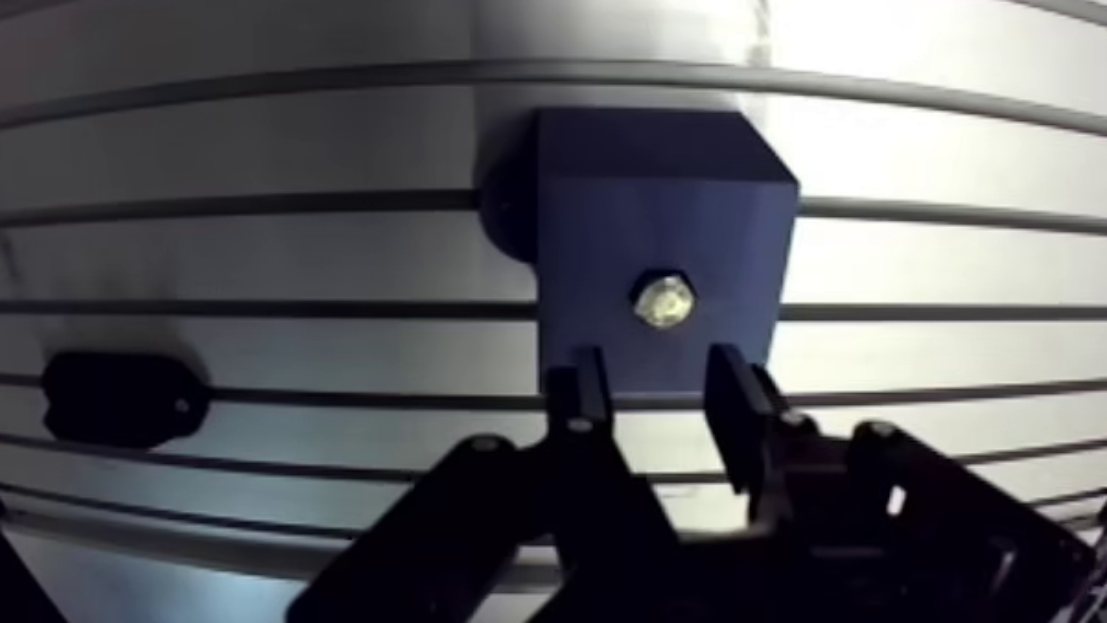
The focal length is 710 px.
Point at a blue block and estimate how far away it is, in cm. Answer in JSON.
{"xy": [649, 181], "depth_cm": 18.9}
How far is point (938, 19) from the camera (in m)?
0.220
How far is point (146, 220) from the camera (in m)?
0.274
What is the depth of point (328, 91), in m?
0.245
